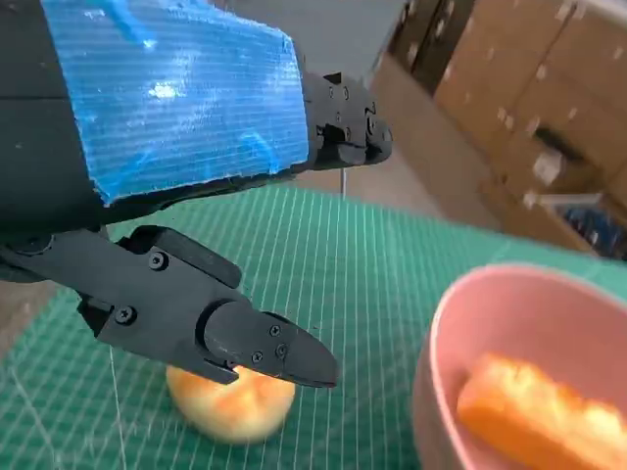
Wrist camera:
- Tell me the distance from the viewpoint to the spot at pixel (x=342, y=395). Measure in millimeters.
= 261
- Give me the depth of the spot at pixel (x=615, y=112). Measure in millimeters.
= 1454
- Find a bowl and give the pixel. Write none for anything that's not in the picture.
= (x=460, y=324)
